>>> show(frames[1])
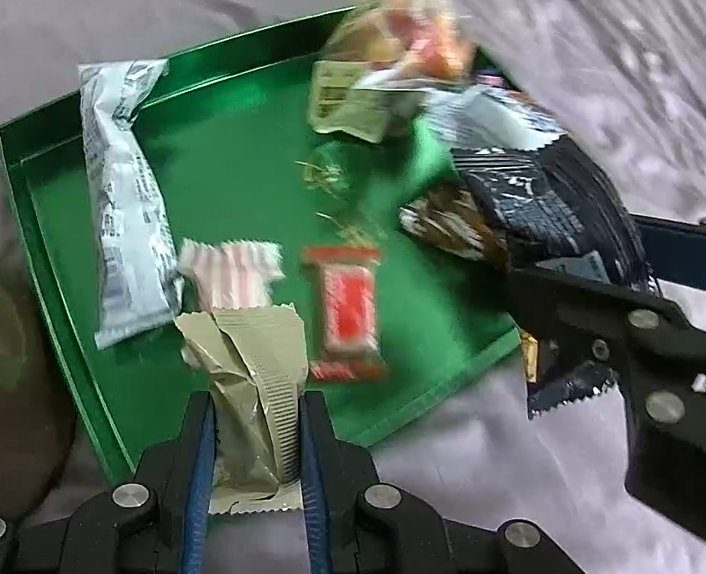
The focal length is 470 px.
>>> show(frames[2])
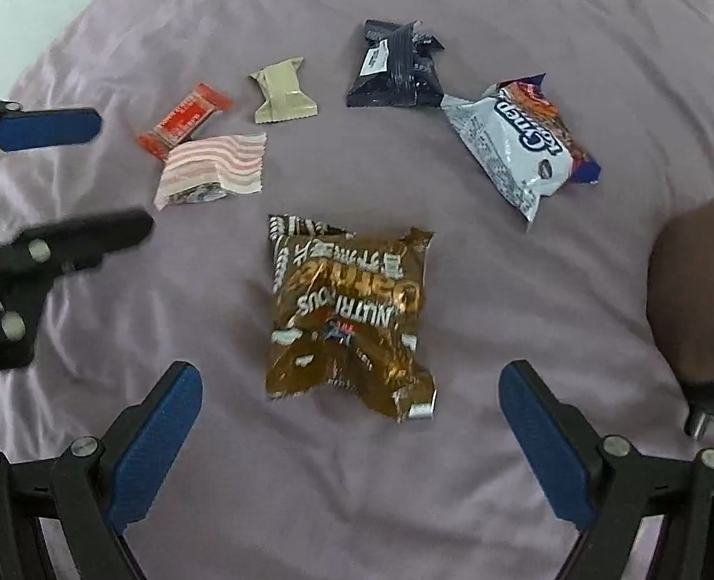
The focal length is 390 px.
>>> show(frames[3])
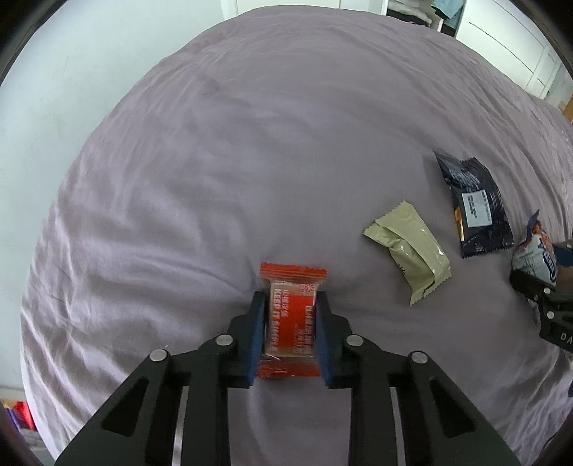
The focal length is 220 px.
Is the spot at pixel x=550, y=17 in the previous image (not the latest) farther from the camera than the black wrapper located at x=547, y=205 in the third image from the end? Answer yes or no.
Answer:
yes
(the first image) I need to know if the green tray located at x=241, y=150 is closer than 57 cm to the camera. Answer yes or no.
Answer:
yes
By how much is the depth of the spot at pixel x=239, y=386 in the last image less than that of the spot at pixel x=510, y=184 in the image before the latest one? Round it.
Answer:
13 cm
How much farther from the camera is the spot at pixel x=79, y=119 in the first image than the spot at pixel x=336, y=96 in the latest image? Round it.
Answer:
6 cm
